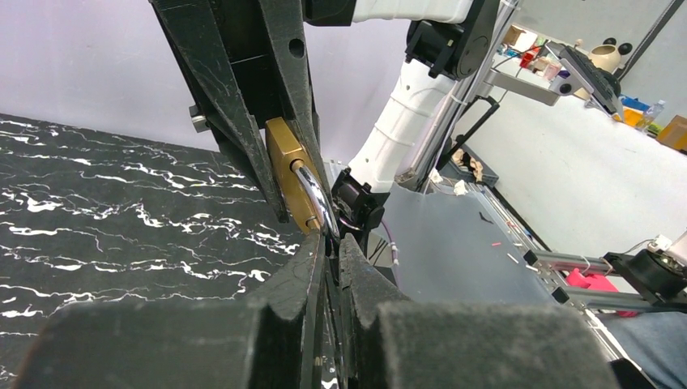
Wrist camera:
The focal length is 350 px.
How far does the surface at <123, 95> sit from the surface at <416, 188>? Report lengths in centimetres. 68.9
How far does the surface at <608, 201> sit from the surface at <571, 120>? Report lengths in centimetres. 63.7
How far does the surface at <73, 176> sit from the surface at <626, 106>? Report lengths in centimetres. 281.7
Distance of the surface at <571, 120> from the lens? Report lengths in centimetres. 243.7
